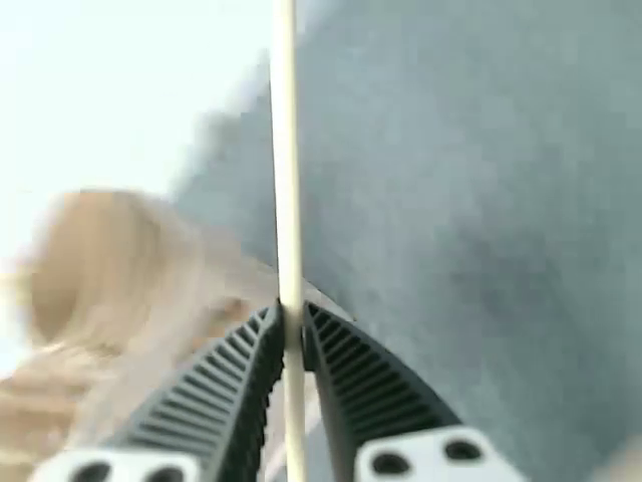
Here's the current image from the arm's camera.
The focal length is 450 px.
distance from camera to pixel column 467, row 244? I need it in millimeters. 266mm.
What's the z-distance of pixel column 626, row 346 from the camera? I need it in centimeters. 21.3cm.
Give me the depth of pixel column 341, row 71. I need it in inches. 14.1in.
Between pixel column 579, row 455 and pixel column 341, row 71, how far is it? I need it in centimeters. 29.5cm.
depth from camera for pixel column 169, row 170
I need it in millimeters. 517mm.
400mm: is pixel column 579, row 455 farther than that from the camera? No.
